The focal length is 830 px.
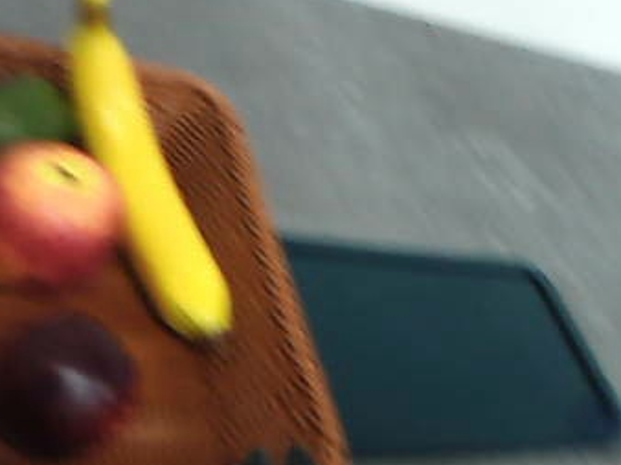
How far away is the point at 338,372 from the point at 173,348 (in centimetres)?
10.5

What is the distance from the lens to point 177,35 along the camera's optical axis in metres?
0.659

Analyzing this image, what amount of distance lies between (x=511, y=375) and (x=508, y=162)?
0.266 meters

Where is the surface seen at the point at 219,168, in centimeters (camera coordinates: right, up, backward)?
(-5.4, 3.8, -49.1)

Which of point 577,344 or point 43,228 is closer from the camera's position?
point 43,228

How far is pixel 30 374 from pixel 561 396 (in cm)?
36.9

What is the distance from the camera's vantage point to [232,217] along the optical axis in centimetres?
46.7

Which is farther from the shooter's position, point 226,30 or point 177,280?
point 226,30

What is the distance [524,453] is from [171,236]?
25.7 centimetres

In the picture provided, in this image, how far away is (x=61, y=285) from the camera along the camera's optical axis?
400mm

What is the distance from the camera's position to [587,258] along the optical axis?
711mm

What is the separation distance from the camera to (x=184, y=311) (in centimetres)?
41.2

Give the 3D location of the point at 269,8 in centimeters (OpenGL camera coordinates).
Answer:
(-3.7, 20.1, -76.0)

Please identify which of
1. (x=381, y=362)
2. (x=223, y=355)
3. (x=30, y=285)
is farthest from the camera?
(x=381, y=362)

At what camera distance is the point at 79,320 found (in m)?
0.345

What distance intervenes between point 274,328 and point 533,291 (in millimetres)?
291

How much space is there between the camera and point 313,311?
1.675ft

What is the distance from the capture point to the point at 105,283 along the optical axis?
1.446ft

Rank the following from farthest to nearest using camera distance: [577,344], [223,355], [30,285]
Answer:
[577,344] → [223,355] → [30,285]

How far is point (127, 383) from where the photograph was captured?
34.3 cm

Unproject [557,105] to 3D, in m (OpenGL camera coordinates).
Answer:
(0.261, 0.134, -0.904)

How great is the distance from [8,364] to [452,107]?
1.794ft

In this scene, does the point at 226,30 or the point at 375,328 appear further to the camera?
the point at 226,30
